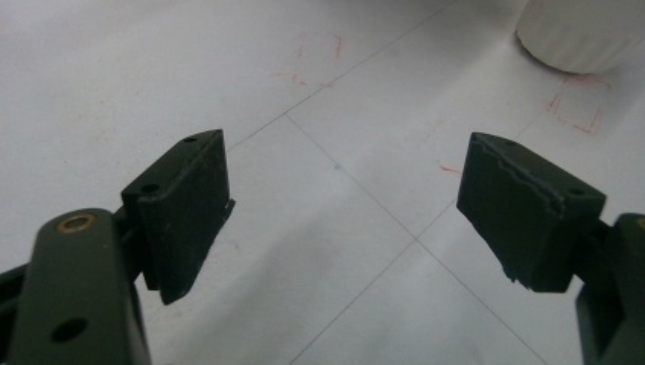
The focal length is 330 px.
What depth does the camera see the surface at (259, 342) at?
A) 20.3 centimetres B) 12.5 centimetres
B)
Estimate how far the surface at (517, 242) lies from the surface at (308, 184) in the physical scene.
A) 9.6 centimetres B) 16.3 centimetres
A)
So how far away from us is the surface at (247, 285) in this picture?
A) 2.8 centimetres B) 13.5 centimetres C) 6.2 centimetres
B)
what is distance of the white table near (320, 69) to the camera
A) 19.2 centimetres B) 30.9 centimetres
A)
